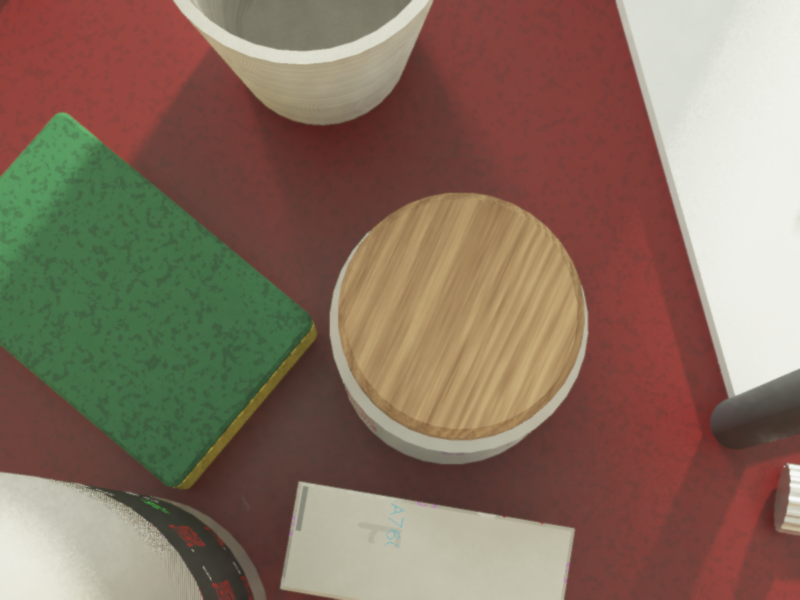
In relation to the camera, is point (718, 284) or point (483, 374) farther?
point (718, 284)

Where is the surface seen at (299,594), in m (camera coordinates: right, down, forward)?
(-0.028, 0.083, 0.505)

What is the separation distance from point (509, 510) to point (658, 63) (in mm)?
135

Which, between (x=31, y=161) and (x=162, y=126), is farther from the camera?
(x=162, y=126)

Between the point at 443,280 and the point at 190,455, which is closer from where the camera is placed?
the point at 443,280

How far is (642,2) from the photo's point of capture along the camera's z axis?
51.7cm

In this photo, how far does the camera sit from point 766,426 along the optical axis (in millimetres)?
443

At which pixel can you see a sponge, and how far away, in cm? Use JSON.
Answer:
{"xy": [135, 305], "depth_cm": 48.5}

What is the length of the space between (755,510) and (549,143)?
0.397ft

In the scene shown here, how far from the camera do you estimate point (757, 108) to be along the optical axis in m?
0.513

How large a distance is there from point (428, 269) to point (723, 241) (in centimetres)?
12.2

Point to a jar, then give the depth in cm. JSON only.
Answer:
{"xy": [458, 327], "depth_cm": 42.0}

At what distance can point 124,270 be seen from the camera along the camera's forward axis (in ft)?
1.595

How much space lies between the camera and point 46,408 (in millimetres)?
512

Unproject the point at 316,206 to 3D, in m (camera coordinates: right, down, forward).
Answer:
(-0.024, -0.027, 0.520)

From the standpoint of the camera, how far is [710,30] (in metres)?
0.516

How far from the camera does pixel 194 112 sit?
523 mm

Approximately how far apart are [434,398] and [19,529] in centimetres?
13.7

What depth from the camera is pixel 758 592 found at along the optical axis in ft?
1.656
